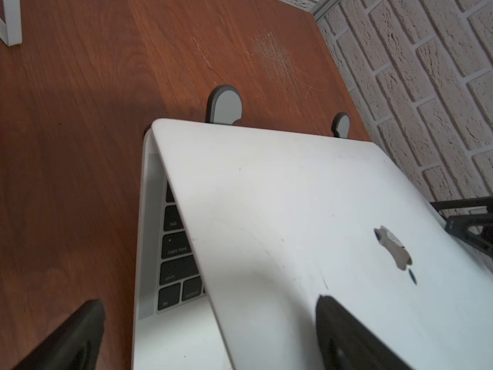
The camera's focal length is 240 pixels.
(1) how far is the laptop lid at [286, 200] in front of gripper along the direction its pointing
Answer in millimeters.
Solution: 55 millimeters
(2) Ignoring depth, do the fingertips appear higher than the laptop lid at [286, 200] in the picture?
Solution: no
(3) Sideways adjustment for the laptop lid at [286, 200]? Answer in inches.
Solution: 1.7 inches right
